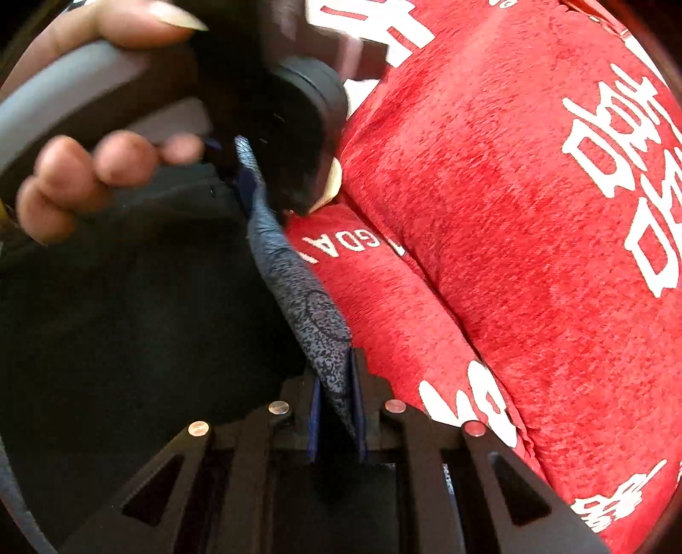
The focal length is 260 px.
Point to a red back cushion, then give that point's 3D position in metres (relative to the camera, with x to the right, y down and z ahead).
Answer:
(512, 213), at (0.162, -0.071, 0.193)

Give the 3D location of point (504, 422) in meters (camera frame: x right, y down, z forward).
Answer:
(0.198, 0.152, 0.230)

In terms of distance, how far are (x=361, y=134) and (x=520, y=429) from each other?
1.375 feet

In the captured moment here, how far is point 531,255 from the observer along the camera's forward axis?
18.7 cm

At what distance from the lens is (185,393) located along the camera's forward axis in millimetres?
113

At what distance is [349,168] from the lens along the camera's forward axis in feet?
0.98

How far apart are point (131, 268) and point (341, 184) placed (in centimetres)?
25.4

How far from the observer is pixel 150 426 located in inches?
3.63

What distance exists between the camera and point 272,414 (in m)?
0.07

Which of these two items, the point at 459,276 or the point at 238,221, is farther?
the point at 459,276

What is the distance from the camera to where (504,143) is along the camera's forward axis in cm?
18.5

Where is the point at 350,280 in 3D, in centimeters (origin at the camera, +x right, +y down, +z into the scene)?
(1.4, -0.9, 23.6)

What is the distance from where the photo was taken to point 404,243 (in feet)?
0.97

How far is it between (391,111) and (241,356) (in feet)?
1.03

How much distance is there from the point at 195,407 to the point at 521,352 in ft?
0.91

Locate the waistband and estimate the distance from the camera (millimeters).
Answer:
(307, 307), 117 millimeters

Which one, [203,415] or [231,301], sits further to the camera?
[231,301]

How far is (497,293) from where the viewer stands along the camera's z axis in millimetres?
219

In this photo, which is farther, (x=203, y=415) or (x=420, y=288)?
(x=420, y=288)
